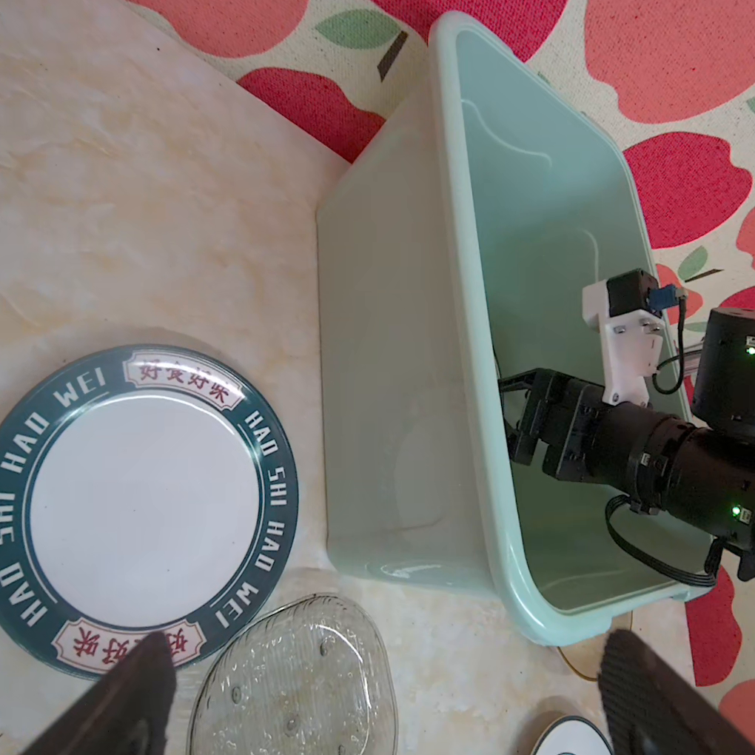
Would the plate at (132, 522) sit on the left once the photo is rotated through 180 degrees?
no
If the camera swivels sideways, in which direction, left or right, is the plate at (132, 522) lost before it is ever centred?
right
